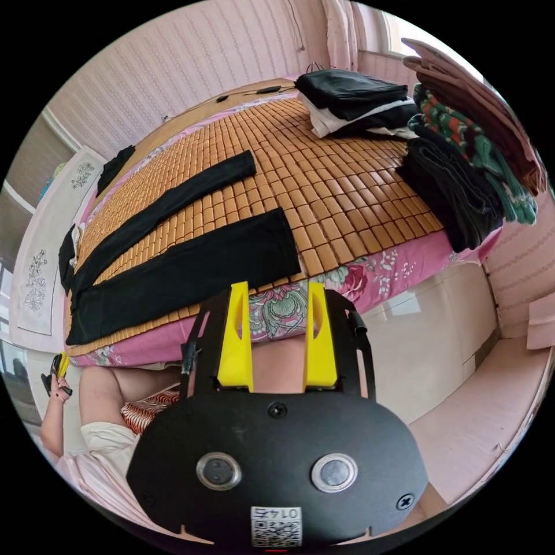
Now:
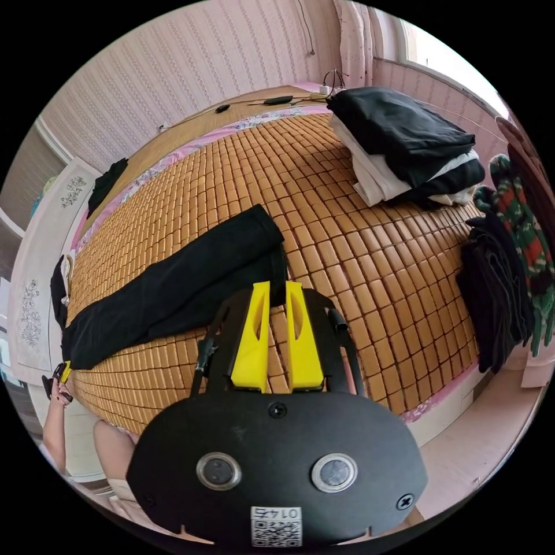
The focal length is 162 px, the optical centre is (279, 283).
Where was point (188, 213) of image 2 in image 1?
[196, 160]
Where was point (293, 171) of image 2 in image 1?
[271, 129]
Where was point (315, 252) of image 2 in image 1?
[279, 160]
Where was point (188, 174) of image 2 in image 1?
[195, 141]
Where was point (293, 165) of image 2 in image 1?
[272, 125]
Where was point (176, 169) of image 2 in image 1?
[184, 140]
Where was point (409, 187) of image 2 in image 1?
[347, 122]
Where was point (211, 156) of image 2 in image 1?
[213, 128]
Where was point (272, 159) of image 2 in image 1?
[257, 125]
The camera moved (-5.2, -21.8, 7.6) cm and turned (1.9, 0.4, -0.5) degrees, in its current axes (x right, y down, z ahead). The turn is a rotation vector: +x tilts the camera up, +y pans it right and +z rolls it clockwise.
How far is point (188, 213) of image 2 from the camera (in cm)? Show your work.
Match in image 1: (196, 160)
Lens distortion: too large to triangulate
Estimated depth ≈ 32.3 cm
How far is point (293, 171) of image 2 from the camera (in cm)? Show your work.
Match in image 1: (271, 129)
Lens distortion: too large to triangulate
Estimated depth ≈ 30.0 cm
